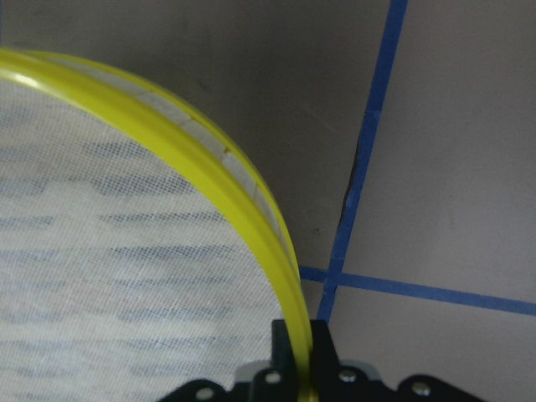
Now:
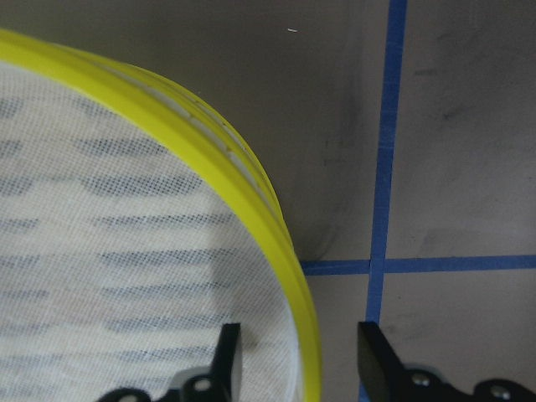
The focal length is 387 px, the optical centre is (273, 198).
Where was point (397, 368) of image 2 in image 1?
on the gripper
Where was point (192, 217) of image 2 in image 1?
moved
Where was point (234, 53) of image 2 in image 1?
out of view
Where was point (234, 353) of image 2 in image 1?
on the gripper
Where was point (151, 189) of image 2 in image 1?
moved
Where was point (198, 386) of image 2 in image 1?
on the gripper
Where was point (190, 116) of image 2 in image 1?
moved
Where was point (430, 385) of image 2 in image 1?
on the gripper
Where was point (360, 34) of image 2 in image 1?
out of view
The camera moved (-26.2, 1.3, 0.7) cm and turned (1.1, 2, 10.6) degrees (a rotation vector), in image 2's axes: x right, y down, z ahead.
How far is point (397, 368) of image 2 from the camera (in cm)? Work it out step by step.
In image 1: it moves with the camera, so can't triangulate
Depth by eye: about 11.8 cm
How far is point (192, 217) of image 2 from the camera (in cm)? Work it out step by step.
In image 1: it moved, so can't triangulate
Depth by eye: about 14.2 cm
